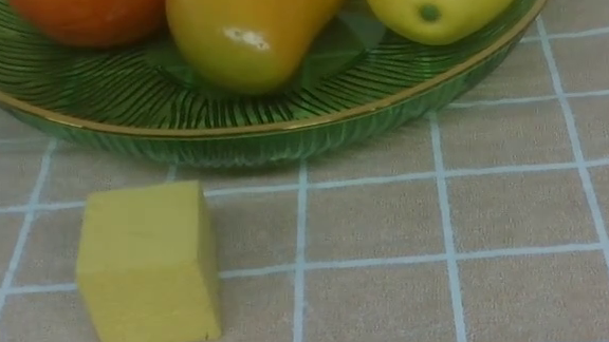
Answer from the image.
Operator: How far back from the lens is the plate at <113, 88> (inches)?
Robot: ~15.7 in
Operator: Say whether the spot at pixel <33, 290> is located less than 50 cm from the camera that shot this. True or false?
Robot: true
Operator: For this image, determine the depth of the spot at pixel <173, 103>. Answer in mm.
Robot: ~384 mm
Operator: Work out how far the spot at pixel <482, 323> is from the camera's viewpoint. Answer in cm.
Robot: ~28.3 cm
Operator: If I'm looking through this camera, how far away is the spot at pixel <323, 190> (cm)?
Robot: ~33.7 cm
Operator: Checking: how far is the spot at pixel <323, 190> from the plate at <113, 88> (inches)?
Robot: ~4.4 in
